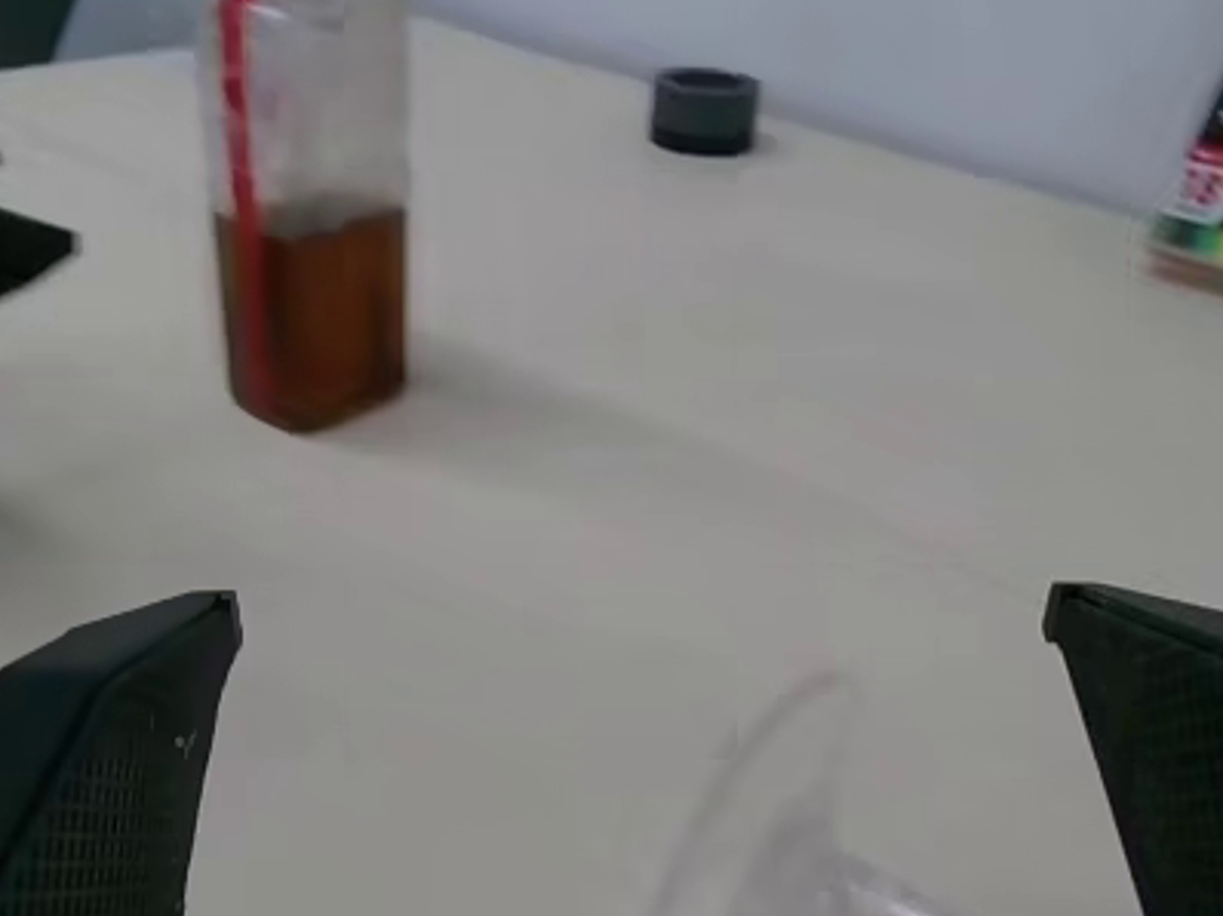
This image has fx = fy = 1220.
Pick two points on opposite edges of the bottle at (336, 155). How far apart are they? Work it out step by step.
True size: about 6.3 cm
Edge pixels: (210, 155), (407, 155)
Size in the image = 407 - 210 = 197 px
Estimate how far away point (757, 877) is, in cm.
25.1
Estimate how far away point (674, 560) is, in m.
0.351
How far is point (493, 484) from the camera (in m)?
0.381
